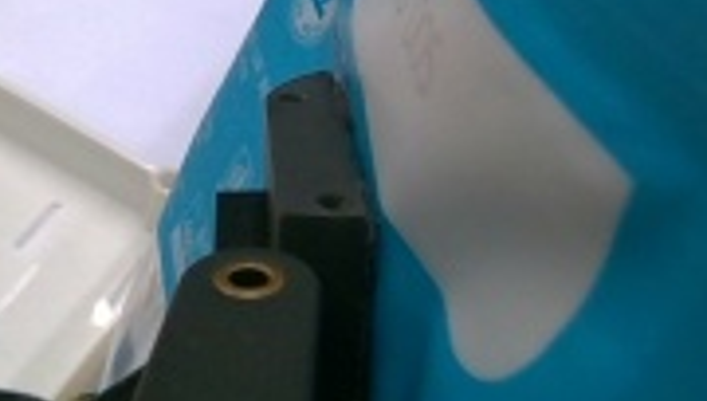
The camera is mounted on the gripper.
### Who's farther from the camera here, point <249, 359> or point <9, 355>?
Point <9, 355>.

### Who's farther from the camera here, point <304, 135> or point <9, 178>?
Point <9, 178>.

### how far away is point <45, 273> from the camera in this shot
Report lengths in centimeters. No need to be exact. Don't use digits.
Forty-one centimetres.

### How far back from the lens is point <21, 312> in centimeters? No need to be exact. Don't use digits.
Thirty-nine centimetres.

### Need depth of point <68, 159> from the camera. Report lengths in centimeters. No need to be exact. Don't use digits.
Forty-four centimetres.

